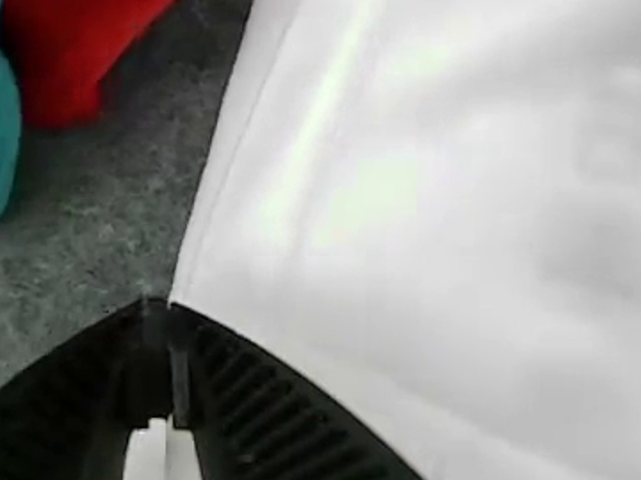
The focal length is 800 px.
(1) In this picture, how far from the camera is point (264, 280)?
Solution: 166 millimeters
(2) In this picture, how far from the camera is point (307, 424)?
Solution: 104 millimeters
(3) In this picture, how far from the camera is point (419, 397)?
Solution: 171 millimeters
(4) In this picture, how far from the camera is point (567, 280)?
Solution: 176 millimeters
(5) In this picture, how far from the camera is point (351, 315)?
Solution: 169 millimeters
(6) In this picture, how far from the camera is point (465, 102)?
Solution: 178 millimeters
